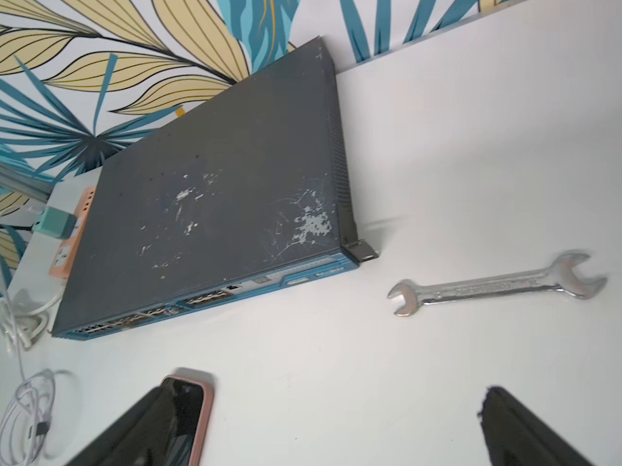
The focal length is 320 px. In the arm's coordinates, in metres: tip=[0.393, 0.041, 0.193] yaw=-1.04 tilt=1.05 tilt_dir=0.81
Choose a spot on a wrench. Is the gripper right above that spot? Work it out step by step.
Wrench: pixel (558, 278)
Going straight down, the gripper lands at: (433, 412)
Offset right in the image ≈ 0.102 m
Offset up in the image ≈ 0.078 m
Image right, in the arm's axes = (cos(yaw), sin(yaw)) = (cos(-1.04), sin(-1.04)) = (0.506, -0.862)
Image up, in the arm's axes = (-sin(yaw), cos(yaw)) = (0.862, 0.506)
Move = offset right × image right + offset up × image up = 0.102 × (0.506, -0.862) + 0.078 × (0.862, 0.506) = (0.119, -0.048) m
New position = tip + move = (0.393, 0.041) + (0.119, -0.048) = (0.512, -0.007) m
Length of the move = √(0.119² + (-0.048)²) = 0.128 m
Lined up (within 0.02 m)? 0.128 ≥ 0.02, so no
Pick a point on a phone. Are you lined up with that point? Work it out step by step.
Phone: pixel (192, 392)
Going straight down, the gripper lands at: (433, 412)
Offset right in the image ≈ -0.242 m
Offset up in the image ≈ 0.017 m
Image right, in the arm's axes = (cos(yaw), sin(yaw)) = (cos(-1.04), sin(-1.04)) = (0.506, -0.862)
Image up, in the arm's axes = (-sin(yaw), cos(yaw)) = (0.862, 0.506)
Move = offset right × image right + offset up × image up = -0.242 × (0.506, -0.862) + 0.017 × (0.862, 0.506) = (-0.108, 0.217) m
New position = tip + move = (0.393, 0.041) + (-0.108, 0.217) = (0.285, 0.258) m
Length of the move = √((-0.108)² + 0.217²) = 0.242 m
Lined up (within 0.02 m)? 0.242 ≥ 0.02, so no
